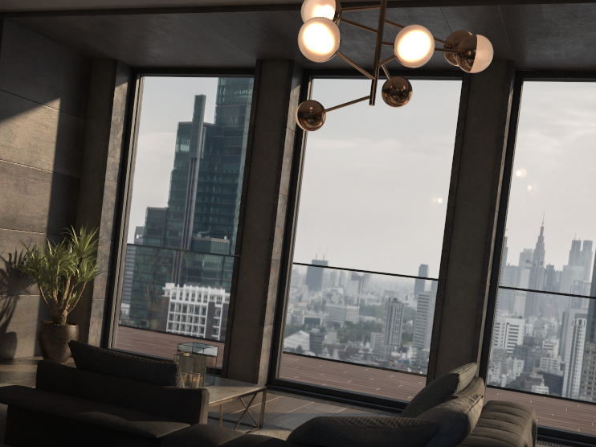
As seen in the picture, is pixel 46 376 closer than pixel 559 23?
Yes

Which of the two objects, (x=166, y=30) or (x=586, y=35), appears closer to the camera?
(x=586, y=35)

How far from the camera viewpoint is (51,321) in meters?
6.75

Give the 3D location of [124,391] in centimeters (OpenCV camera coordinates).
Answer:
(-66, 64, 265)

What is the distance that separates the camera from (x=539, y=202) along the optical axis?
19.4 feet

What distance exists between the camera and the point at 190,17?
5.70 m

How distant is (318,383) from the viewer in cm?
647

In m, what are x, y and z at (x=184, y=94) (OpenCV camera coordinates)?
(-1.14, -1.29, 7.28)

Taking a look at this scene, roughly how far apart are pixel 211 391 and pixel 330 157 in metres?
2.86

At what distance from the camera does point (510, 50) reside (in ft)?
18.3

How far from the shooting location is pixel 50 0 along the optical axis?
585 cm

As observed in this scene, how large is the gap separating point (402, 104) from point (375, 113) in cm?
211

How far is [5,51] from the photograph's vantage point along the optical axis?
20.8 feet

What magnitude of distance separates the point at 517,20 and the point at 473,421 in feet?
10.6

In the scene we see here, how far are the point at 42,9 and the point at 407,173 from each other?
11.1 feet

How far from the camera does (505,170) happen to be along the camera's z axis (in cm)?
600

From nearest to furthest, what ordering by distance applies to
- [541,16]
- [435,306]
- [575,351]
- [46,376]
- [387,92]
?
[46,376], [387,92], [541,16], [575,351], [435,306]

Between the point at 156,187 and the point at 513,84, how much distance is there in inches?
141

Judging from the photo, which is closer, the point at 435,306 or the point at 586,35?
the point at 586,35

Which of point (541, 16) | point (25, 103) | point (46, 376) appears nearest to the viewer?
point (46, 376)

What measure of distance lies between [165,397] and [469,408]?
1183mm

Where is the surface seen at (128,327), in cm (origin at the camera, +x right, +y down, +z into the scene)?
(-175, 108, 728)

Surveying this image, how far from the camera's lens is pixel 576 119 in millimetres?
5872
